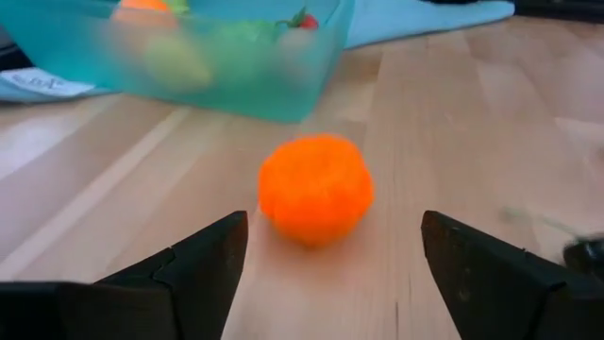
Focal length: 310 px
Say the depth of the orange toy pumpkin located at (315, 187). Report lengths in mm.
119

Determine whether the orange toy pumpkin located at (315, 187) is narrower than 20 mm. Answer yes or no.
No

